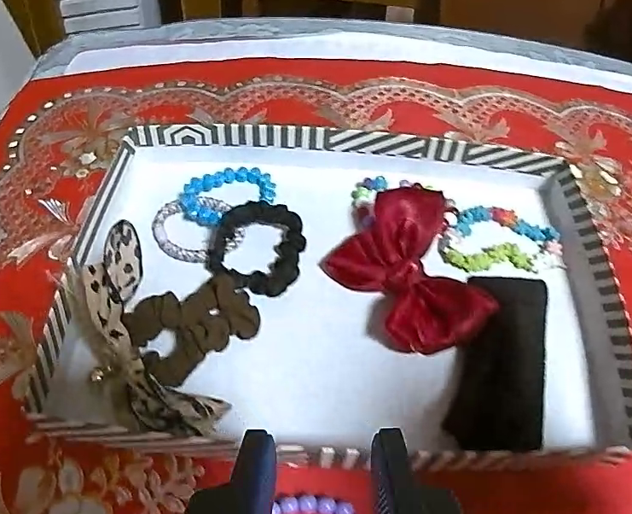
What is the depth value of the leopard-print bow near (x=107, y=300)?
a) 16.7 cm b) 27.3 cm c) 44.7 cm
b) 27.3 cm

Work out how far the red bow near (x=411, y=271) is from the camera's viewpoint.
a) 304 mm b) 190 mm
a) 304 mm

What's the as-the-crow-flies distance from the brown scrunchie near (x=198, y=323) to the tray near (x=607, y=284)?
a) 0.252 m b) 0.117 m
a) 0.252 m

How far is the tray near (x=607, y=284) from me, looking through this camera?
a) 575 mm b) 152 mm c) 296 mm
c) 296 mm

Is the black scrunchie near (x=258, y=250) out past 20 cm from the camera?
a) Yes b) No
a) Yes

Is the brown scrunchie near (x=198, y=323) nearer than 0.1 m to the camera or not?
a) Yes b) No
b) No

